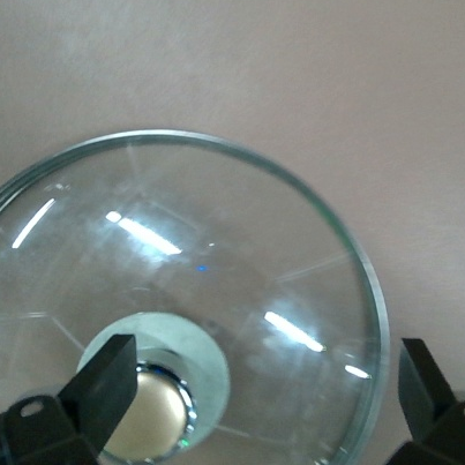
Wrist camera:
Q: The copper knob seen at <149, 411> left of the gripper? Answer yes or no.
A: yes
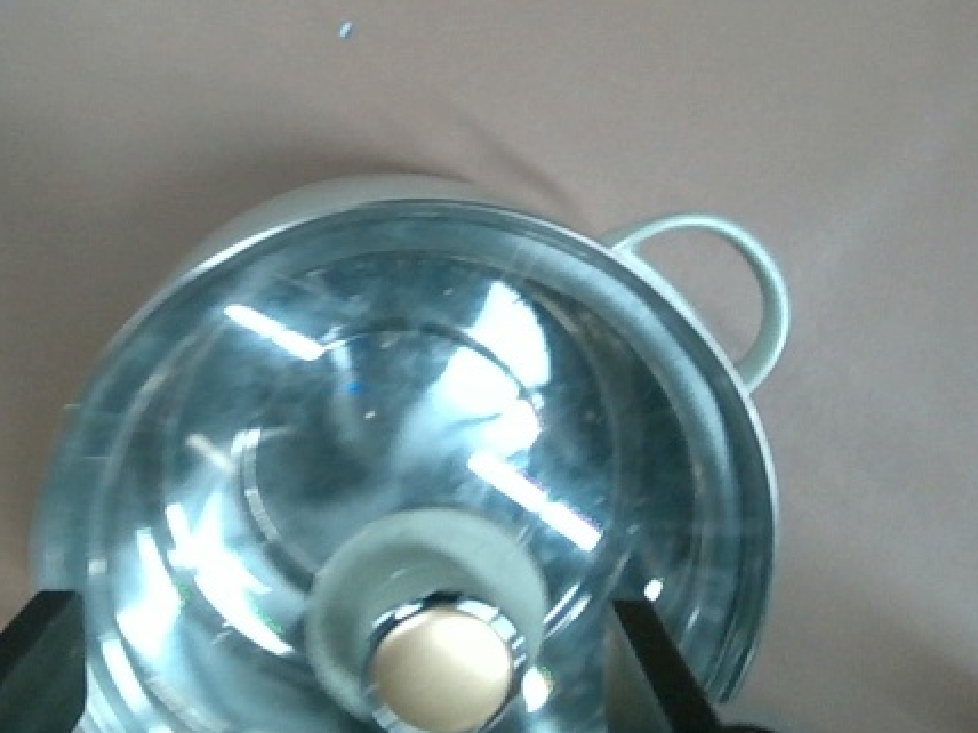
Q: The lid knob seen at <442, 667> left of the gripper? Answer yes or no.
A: no
